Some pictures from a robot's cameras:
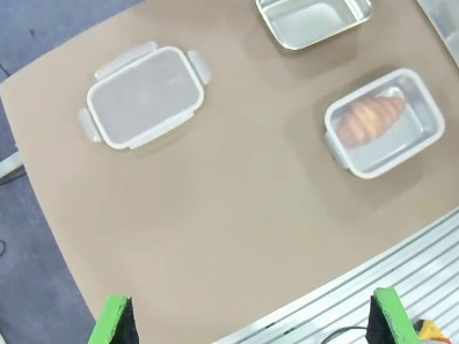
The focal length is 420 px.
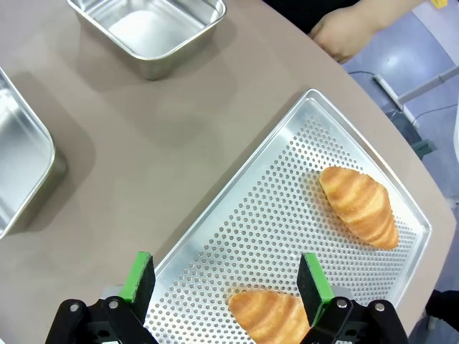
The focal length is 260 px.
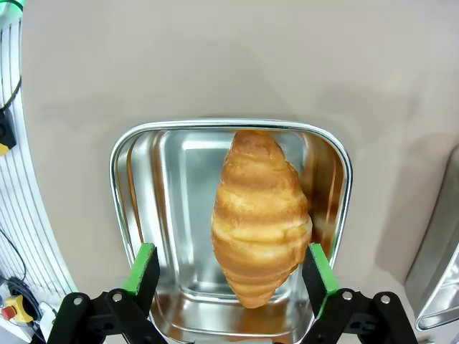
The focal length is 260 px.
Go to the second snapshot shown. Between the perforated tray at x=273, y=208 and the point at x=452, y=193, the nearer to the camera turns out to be the perforated tray at x=273, y=208.
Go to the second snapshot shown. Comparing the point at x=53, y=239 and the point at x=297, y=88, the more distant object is the point at x=297, y=88.
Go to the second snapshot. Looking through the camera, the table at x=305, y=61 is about 324 mm away.
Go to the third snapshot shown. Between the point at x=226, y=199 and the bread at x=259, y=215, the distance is 22 mm.
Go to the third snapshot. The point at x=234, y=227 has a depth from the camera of 153 mm.
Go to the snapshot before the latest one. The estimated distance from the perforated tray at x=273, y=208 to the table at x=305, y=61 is 206 mm.
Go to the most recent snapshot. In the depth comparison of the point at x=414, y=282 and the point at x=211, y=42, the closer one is the point at x=211, y=42.
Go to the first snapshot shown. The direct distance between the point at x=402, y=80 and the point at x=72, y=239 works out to 629 mm.
